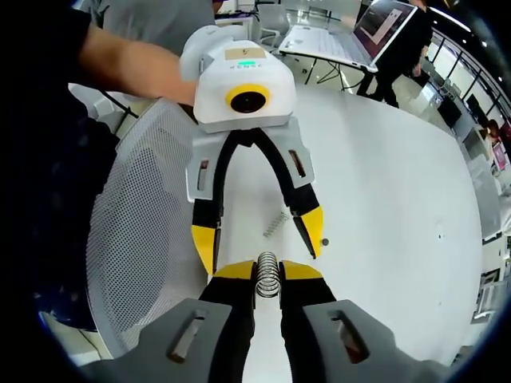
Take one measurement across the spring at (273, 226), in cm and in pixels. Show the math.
True span ≈ 5.4 cm
Endpoints: (264, 236), (286, 214)
Span in the image = √((286 − 264)² + (236 − 214)²) = 31 px
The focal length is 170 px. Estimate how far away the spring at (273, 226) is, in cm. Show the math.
Depth = focal length × true span ÷ span in the image = 170 × 5.4 ÷ 31 = 29.6 cm
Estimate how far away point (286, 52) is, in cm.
32.9
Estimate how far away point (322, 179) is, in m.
0.318
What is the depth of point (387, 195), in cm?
30.6
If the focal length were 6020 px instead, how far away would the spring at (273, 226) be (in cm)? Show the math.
Depth = focal length × true span ÷ span in the image = 6020 × 5.4 ÷ 31 = 1048.6 cm
